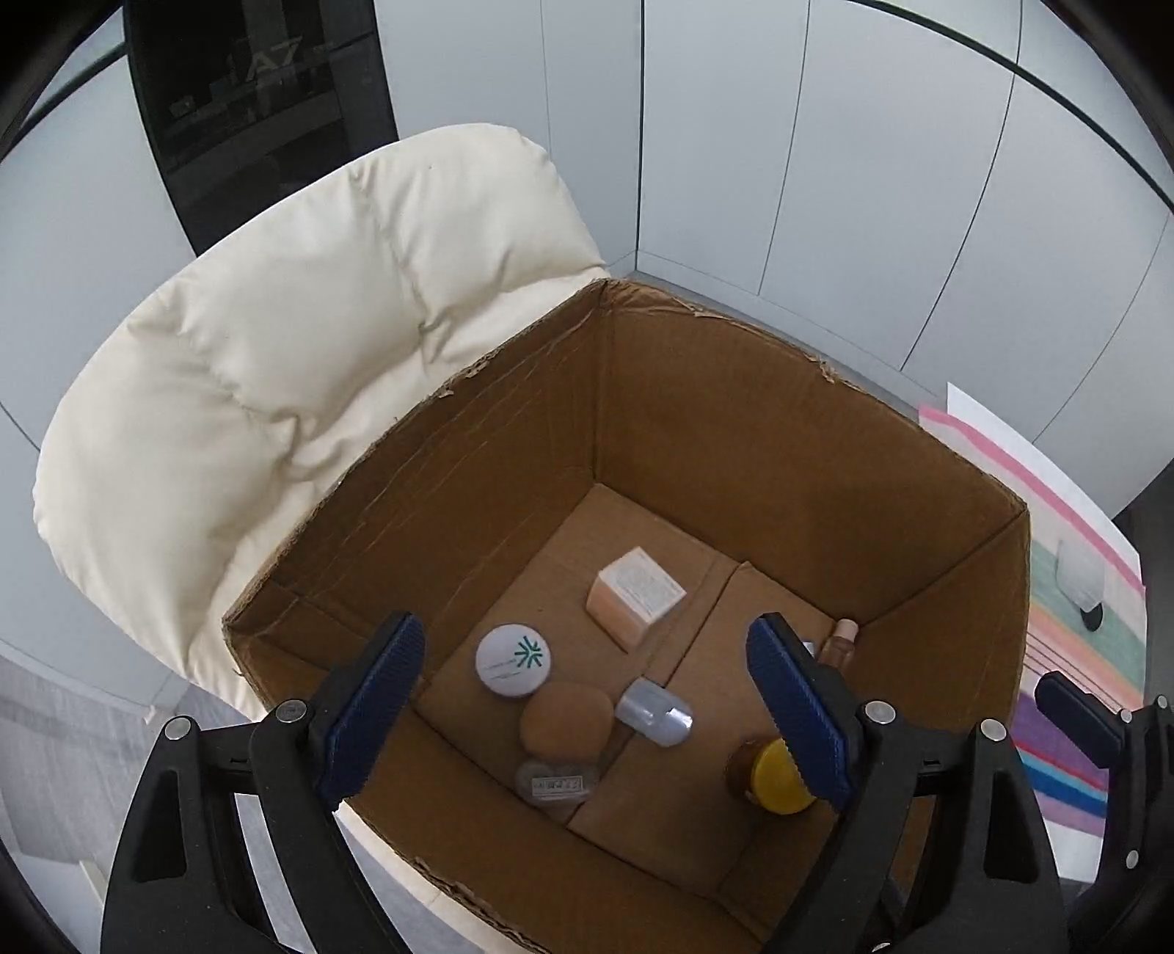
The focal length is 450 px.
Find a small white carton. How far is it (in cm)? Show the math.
Location: (635, 599)
Opposite edges: (603, 568), (655, 621)
Apparent span = √((655 - 603)² + (621 - 568)²) = 74 px
Real span ≈ 5.1 cm
Distance = focal length × real span / apparent span = 450 × 5.1 / 74 = 31.0 cm
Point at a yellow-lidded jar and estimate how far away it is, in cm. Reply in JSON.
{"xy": [778, 775], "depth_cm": 23.1}
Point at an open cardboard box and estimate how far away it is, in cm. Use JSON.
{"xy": [734, 412], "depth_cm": 27.4}
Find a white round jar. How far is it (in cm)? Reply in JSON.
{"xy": [512, 659], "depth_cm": 32.4}
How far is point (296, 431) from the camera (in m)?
0.274
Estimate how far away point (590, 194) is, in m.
1.011
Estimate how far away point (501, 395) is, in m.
0.245
